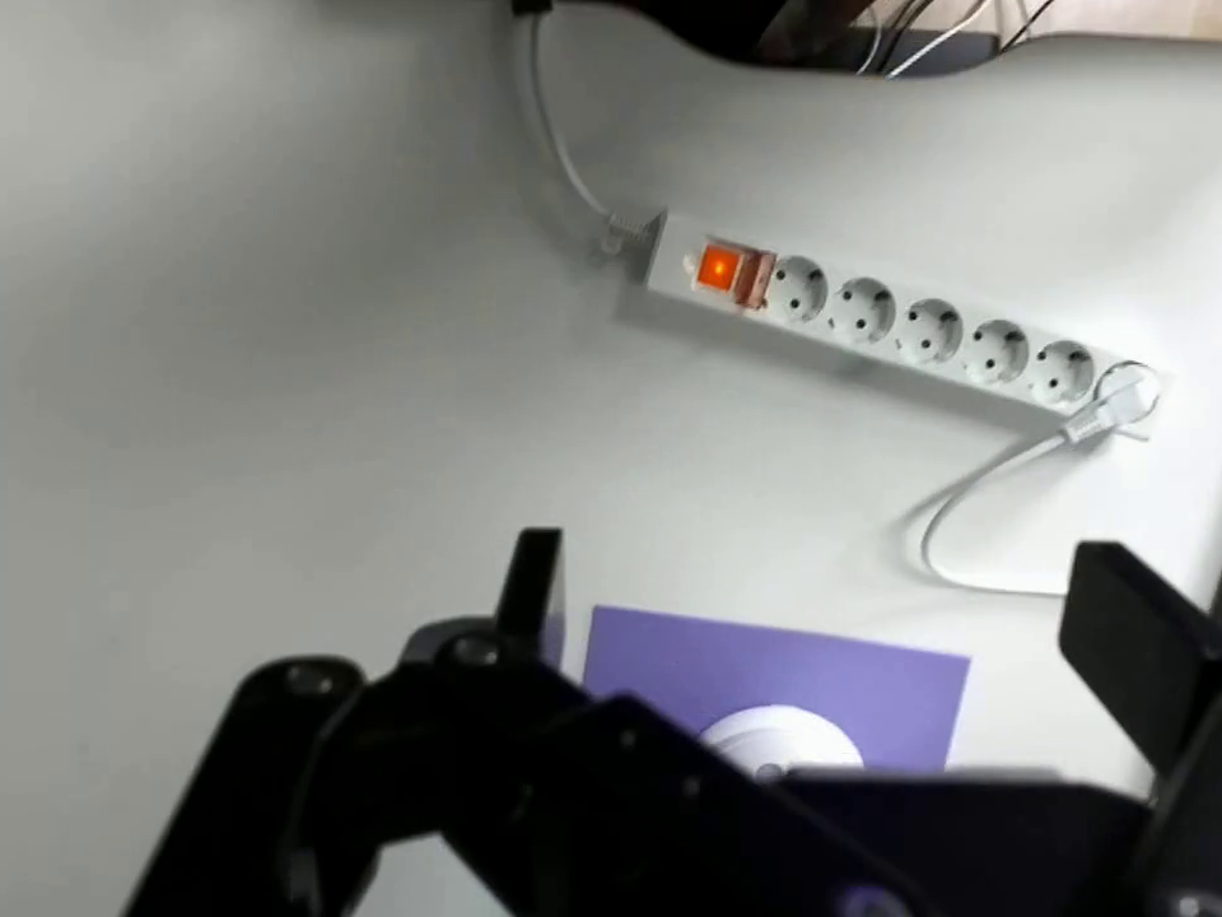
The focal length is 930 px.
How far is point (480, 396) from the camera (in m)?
0.59
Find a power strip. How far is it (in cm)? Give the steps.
Position in the image: (885, 320)
Opposite edges: (655, 248), (1110, 387)
Size in pixels = sqrt((1110 - 655)^2 + (387 - 248)^2) = 476 px
Real size ≈ 28.3 cm
Distance from the camera = focal length * real size / size in pixels = 930 * 28.3 / 476 = 55.3 cm
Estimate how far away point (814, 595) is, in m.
0.63
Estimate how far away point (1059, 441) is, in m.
0.61
